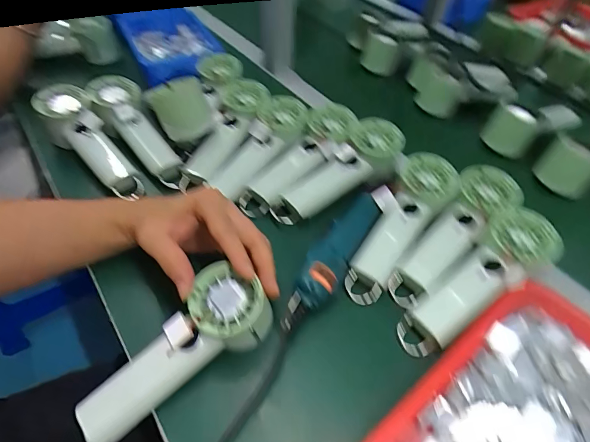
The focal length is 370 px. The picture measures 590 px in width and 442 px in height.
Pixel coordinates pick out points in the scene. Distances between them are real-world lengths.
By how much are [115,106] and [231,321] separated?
0.357 m

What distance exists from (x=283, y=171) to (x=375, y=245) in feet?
0.557

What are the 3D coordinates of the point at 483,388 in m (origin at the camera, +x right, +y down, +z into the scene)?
(0.163, 0.146, 0.324)

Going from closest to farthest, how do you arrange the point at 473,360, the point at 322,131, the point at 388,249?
the point at 473,360
the point at 388,249
the point at 322,131

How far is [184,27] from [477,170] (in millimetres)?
592

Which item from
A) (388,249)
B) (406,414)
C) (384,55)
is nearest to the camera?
(406,414)

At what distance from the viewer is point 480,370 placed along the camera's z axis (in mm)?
333

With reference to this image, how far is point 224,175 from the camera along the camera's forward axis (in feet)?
1.797

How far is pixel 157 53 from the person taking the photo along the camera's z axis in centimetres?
67.0

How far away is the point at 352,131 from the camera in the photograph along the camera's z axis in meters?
0.493

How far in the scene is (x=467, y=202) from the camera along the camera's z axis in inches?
16.41

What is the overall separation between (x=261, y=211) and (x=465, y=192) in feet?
0.769

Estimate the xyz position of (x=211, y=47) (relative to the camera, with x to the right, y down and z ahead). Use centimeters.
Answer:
(-14.2, -29.6, 63.8)

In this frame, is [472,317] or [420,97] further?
[420,97]

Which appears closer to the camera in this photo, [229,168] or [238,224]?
[238,224]

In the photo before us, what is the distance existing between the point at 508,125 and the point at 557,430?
0.410 metres

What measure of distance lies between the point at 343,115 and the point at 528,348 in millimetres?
339

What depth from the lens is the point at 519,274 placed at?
0.371 metres

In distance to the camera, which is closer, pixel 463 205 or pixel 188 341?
pixel 188 341

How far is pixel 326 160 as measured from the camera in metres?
0.483

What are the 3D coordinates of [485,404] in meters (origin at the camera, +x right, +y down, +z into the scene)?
(0.161, 0.155, 0.315)

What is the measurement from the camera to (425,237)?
0.417 m

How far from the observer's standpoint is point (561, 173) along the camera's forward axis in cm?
52.5
